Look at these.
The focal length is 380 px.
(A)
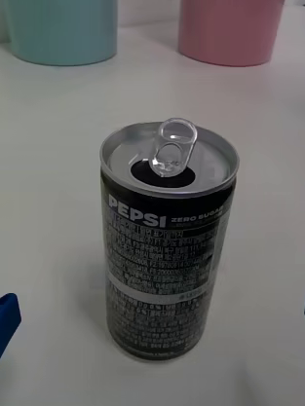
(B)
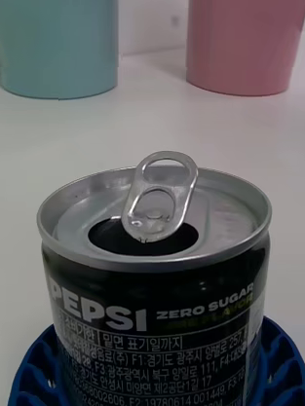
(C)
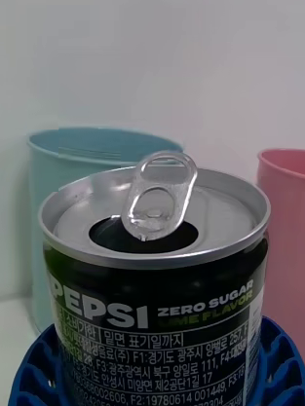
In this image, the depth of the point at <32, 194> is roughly 39.3 cm.
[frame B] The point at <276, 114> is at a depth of 44.4 cm.
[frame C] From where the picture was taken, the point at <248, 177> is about 62.8 cm away.
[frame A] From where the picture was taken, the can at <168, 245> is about 13.8 cm away.
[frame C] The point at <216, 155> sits 58.2 cm from the camera.
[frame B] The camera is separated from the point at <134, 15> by 62.8 cm.
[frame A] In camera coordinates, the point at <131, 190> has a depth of 12.8 cm.
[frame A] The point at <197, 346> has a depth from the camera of 19.4 cm.
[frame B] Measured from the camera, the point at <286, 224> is 26.1 cm away.
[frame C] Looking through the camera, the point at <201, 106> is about 53.6 cm away.
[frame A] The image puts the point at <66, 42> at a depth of 49.9 cm.
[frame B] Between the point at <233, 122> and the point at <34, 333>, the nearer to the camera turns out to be the point at <34, 333>.
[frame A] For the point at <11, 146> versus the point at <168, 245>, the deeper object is the point at <11, 146>.
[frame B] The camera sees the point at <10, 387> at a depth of 16.4 cm.
